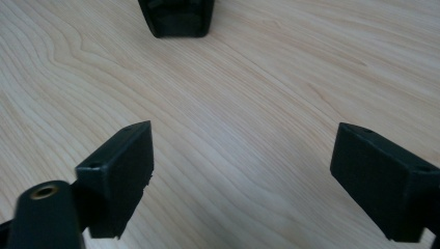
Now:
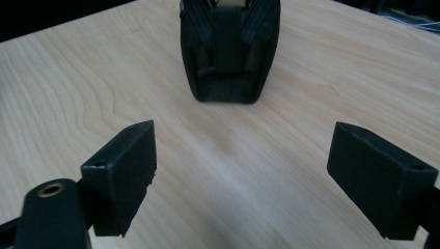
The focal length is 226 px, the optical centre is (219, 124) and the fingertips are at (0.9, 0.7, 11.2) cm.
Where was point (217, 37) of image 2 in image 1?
out of view
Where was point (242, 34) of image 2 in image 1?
out of view
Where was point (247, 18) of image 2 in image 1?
out of view
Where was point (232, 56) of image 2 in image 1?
out of view
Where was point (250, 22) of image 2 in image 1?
out of view
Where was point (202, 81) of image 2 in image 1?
[156, 16]
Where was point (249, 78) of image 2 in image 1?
[195, 11]
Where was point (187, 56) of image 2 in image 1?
out of view
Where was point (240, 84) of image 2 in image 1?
[189, 19]
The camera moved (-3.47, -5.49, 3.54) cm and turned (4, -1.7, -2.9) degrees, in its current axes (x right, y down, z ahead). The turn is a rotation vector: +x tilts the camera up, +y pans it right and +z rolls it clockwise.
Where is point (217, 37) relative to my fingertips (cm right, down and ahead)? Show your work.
In image 1: out of view, so can't triangulate
Estimated depth ~ 14.9 cm
Right of the camera = (x - centre x) * depth / focal length = (217 - 219) * 14.9 / 226 = -0.1 cm
Down from the camera = (y - centre y) * depth / focal length = (37 - 124) * 14.9 / 226 = -5.7 cm
From the fingertips = (right, down, depth) - fingertips = (-0.1, -5.7, 14.9) - (0.9, 0.7, 11.2) = (-1.0, -6.4, 3.7) cm
Between the fingers? no
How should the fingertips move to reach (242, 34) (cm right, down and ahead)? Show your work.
In image 1: out of view, so can't triangulate
Estimated depth ~ 15.6 cm
Right of the camera = (x - centre x) * depth / focal length = (242 - 219) * 15.6 / 226 = 1.6 cm
Down from the camera = (y - centre y) * depth / focal length = (34 - 124) * 15.6 / 226 = -6.2 cm
From the fingertips = (right, down, depth) - fingertips = (1.6, -6.2, 15.6) - (0.9, 0.7, 11.2) = (0.7, -6.9, 4.4) cm
Between the fingers? no
